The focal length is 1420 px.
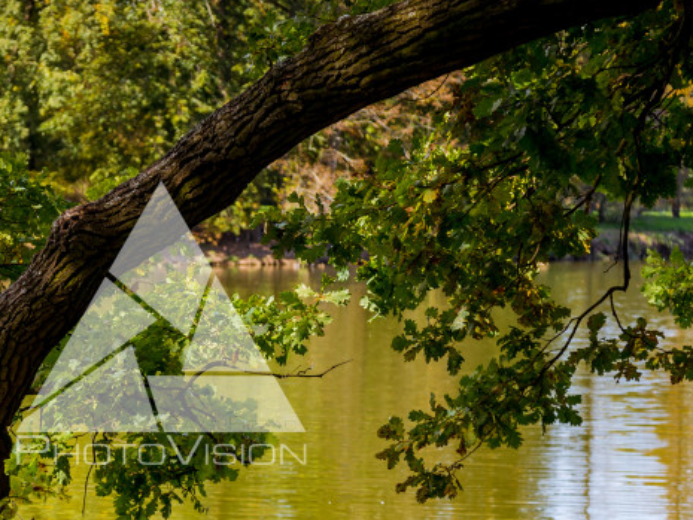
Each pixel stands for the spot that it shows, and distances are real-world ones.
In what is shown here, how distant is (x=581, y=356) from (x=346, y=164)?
89.2 ft

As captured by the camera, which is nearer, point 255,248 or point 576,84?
point 576,84

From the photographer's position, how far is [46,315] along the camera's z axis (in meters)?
4.62

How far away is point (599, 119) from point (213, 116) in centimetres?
166

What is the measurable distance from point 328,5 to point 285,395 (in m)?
17.0

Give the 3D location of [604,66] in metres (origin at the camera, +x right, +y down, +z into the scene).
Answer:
(0.97, -0.73, 5.62)

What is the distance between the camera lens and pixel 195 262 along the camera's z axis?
269 inches

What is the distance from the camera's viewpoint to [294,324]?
716 centimetres

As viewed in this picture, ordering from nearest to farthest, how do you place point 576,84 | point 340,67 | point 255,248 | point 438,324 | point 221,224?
point 340,67
point 576,84
point 438,324
point 221,224
point 255,248

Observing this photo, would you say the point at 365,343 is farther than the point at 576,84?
Yes

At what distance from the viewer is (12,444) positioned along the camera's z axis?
6.26 meters

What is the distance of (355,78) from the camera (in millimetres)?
4286

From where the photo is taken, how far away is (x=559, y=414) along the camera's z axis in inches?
256

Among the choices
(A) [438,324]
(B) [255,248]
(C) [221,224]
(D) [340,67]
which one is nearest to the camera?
(D) [340,67]

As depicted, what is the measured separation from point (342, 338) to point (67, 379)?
1006 inches

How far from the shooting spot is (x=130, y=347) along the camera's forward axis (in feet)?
21.7

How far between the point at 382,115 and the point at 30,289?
28.0 meters

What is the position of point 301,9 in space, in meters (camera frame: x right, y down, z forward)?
(-1.03, -5.60, 32.28)

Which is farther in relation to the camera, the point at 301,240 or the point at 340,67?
the point at 301,240

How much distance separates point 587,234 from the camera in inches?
258

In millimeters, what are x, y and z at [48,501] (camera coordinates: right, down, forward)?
(-3039, 2473, 14257)

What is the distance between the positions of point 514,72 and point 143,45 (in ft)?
91.4

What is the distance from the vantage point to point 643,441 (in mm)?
19168
